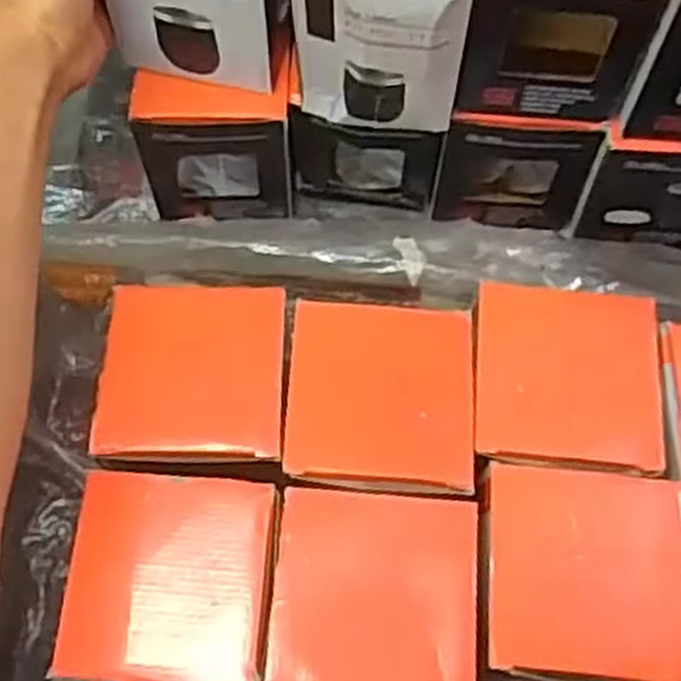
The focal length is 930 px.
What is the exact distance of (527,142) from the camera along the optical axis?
54.1cm

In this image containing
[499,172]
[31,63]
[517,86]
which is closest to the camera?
[31,63]

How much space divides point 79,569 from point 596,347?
26.6cm

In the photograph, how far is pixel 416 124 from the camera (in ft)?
1.644

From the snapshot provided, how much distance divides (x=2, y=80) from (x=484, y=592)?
0.311 m

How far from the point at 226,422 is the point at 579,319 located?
18.3cm

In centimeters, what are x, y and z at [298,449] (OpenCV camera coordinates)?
(-2.0, 5.1, 44.3)

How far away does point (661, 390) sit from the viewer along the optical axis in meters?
0.460

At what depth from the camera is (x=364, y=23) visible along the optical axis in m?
0.432

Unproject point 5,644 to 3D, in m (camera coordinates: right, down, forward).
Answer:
(-0.186, 0.167, 0.526)

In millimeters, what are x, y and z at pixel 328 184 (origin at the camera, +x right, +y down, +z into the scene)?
(-8, -104, 615)

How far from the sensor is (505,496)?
43.8 cm

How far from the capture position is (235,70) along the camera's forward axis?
19.73 inches

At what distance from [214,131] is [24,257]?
175 mm

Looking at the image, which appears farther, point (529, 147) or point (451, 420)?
point (529, 147)

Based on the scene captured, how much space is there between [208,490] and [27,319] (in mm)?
115

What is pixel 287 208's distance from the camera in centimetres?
61.3

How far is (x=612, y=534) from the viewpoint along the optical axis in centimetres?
43.7

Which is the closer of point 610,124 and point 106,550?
point 106,550

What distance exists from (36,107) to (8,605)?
0.283 metres

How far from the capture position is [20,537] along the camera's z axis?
53.9 centimetres

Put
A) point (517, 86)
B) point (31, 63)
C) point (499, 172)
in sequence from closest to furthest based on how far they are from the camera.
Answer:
1. point (31, 63)
2. point (517, 86)
3. point (499, 172)

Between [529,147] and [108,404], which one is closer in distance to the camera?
[108,404]
